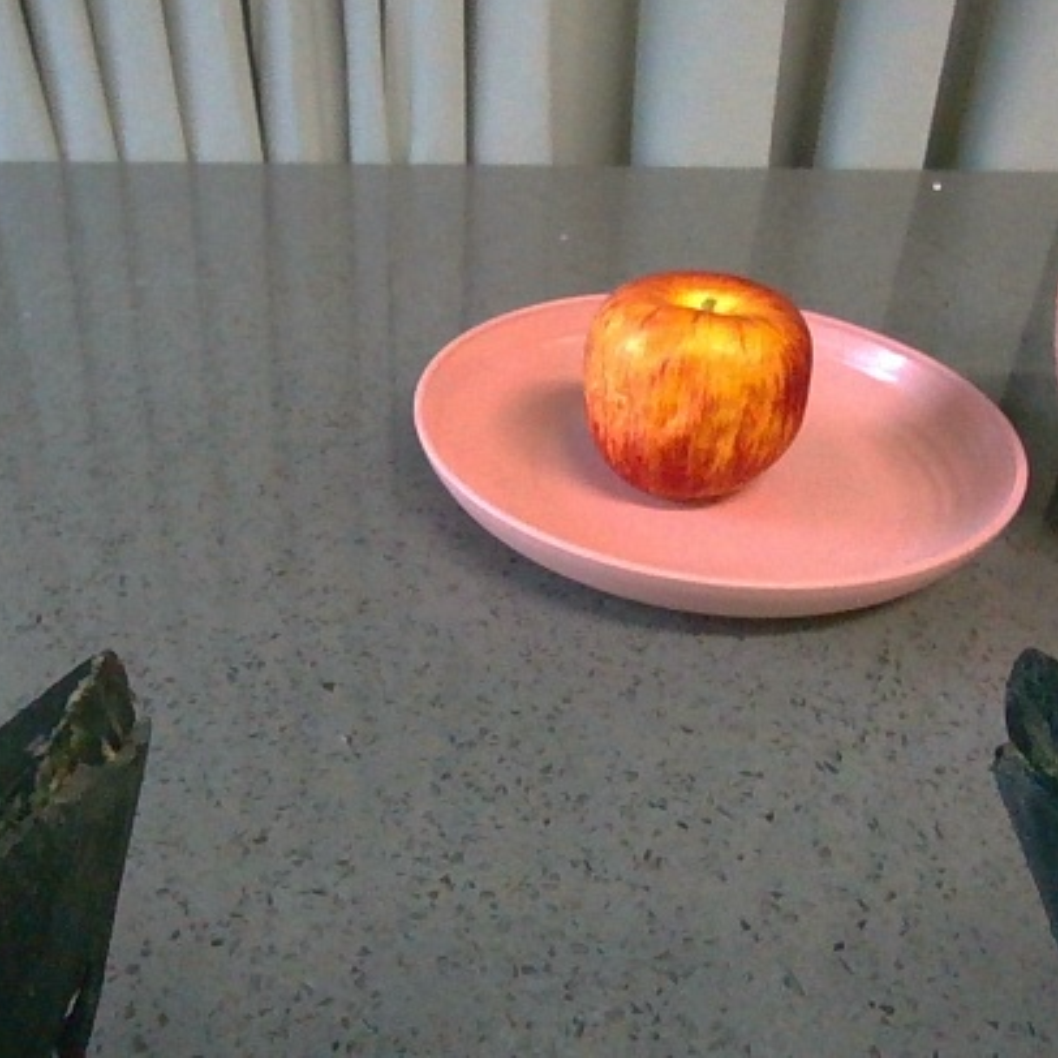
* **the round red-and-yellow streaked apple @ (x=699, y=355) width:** 66 mm
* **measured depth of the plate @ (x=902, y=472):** 343 mm
